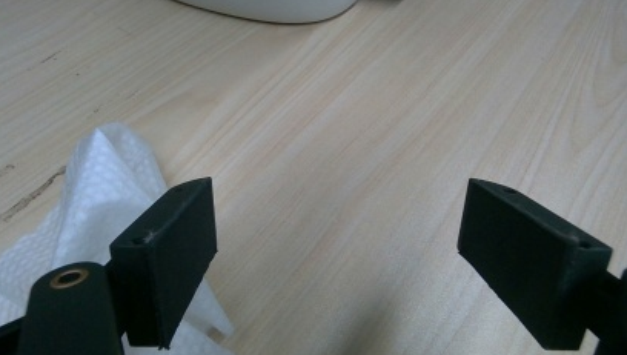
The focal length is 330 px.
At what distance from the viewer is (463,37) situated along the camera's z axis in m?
0.219

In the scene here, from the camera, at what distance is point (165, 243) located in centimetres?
7.0

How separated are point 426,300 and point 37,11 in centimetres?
29.7

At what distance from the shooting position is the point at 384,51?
0.211 m

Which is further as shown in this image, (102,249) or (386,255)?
(386,255)

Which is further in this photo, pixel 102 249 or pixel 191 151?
pixel 191 151

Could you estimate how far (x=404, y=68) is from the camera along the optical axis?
20.4 cm

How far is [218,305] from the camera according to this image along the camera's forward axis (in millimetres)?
126

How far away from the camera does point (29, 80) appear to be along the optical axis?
19.1cm

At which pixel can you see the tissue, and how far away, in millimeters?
(99, 191), 106 millimeters

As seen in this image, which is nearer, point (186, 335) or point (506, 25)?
point (186, 335)

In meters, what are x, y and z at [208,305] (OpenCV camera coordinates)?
(-0.040, 0.049, 0.127)

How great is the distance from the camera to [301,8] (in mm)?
207

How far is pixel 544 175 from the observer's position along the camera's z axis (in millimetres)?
169

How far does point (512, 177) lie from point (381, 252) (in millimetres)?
80

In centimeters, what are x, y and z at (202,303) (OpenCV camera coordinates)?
(-4.3, 4.9, 12.8)

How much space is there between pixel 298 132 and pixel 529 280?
0.127 m

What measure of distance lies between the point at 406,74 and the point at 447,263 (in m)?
0.114
